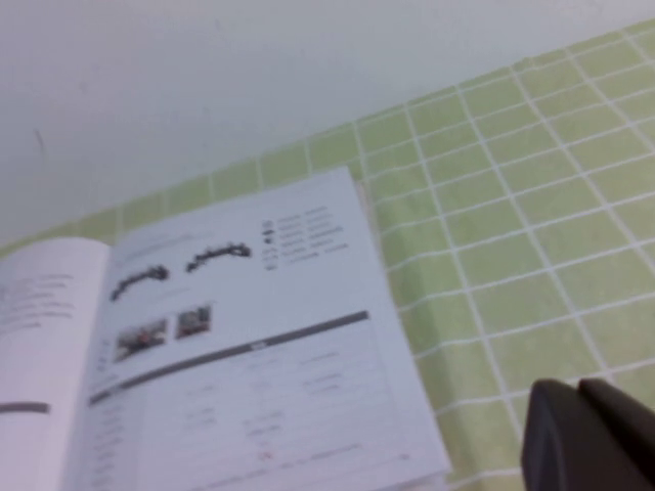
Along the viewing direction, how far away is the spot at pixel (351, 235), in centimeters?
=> 44.8 cm
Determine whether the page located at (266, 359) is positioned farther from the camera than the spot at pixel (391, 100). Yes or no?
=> no
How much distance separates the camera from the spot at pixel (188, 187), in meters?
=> 0.607 m
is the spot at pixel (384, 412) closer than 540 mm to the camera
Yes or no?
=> yes
